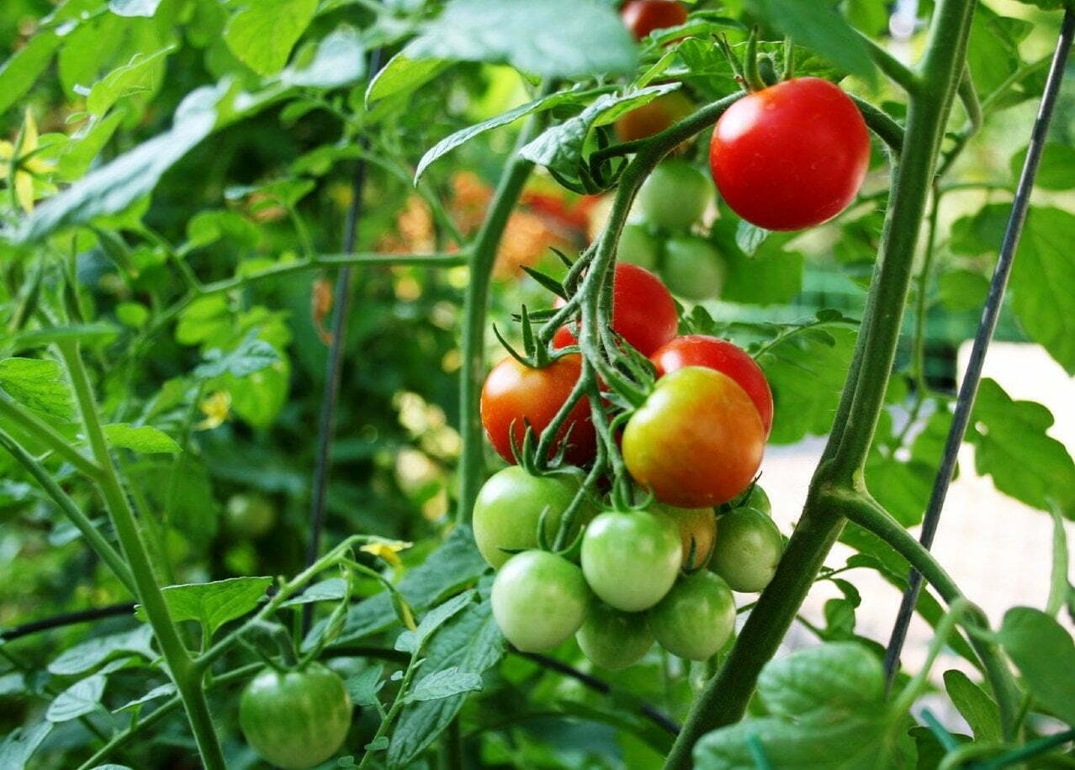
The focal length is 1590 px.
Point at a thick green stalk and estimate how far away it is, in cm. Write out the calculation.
Location: (479, 317)
Edge pixels: (456, 517), (546, 88)
Apparent span = sqrt((546 - 456)**2 + (517 - 88)**2) = 438 px
Actual span ~ 13.9 cm
Distance from the camera = focal length * actual span / apparent span = 1590 * 13.9 / 438 = 50.5 cm
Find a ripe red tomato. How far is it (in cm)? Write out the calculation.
Location: (790, 154)
Edge pixels: (718, 189), (862, 119)
Apparent span = sqrt((862 - 718)**2 + (189 - 119)**2) = 160 px
Actual span ~ 3.4 cm
Distance from the camera = focal length * actual span / apparent span = 1590 * 3.4 / 160 = 33.8 cm
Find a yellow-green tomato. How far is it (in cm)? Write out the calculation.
Location: (522, 511)
Edge pixels: (474, 532), (579, 487)
Apparent span = sqrt((579 - 474)**2 + (532 - 487)**2) = 114 px
Actual span ~ 2.4 cm
Distance from the camera = focal length * actual span / apparent span = 1590 * 2.4 / 114 = 33.5 cm
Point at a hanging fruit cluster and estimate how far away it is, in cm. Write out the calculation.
Location: (625, 478)
Edge pixels: (622, 243), (627, 665)
Apparent span = sqrt((627 - 622)**2 + (665 - 243)**2) = 422 px
Actual span ~ 8.7 cm
Distance from the camera = focal length * actual span / apparent span = 1590 * 8.7 / 422 = 32.8 cm
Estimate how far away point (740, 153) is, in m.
0.34
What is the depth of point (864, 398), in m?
0.35
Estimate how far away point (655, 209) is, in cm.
45.8
